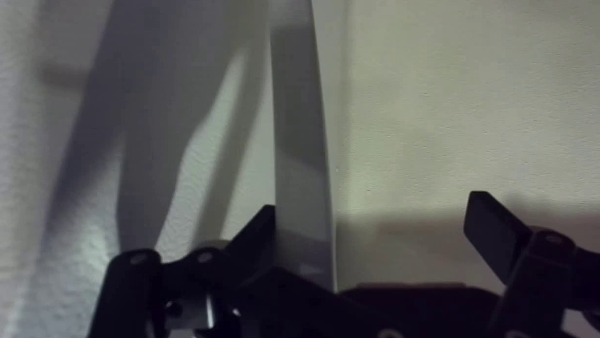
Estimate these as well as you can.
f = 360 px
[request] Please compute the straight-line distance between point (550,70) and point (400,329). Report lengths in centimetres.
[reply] Approximately 102.9 cm
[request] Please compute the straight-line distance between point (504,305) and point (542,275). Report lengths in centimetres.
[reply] Approximately 2.1 cm
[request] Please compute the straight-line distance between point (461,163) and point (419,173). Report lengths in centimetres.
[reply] Approximately 9.9 cm
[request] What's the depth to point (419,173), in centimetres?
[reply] Approximately 86.5 cm
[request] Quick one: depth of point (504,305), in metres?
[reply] Approximately 0.082 m
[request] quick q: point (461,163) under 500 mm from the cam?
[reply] No
